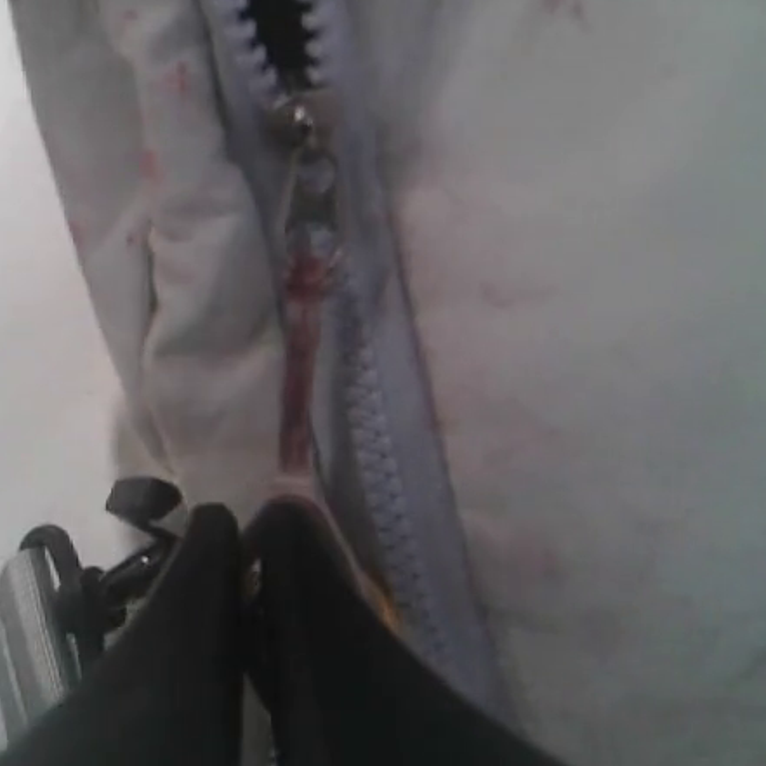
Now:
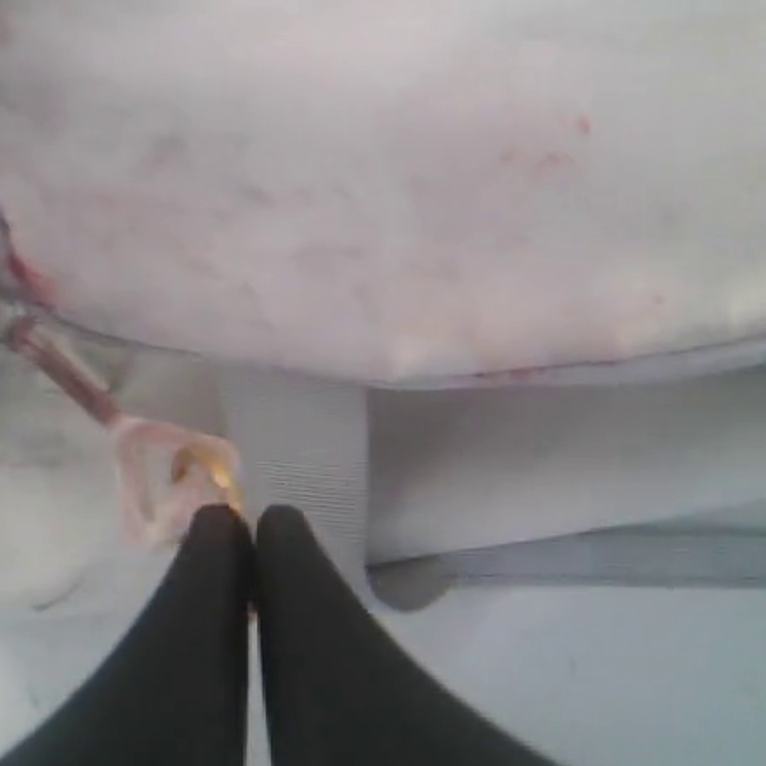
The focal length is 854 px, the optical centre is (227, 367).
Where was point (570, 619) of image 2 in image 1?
out of view
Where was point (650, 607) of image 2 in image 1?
out of view
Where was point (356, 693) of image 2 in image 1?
on the gripper
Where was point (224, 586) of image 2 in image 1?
on the gripper
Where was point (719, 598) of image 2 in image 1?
out of view
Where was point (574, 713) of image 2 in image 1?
out of view
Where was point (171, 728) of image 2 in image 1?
on the gripper
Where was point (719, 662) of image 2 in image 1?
out of view
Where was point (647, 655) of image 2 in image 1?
out of view
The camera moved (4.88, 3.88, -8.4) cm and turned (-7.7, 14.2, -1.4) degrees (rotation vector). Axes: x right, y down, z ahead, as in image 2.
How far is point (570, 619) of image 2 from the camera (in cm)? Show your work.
Match in image 1: out of view, so can't triangulate
Depth by eye ≈ 29.6 cm
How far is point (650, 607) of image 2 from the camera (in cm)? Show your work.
Match in image 1: out of view, so can't triangulate
Depth by eye ≈ 29.4 cm
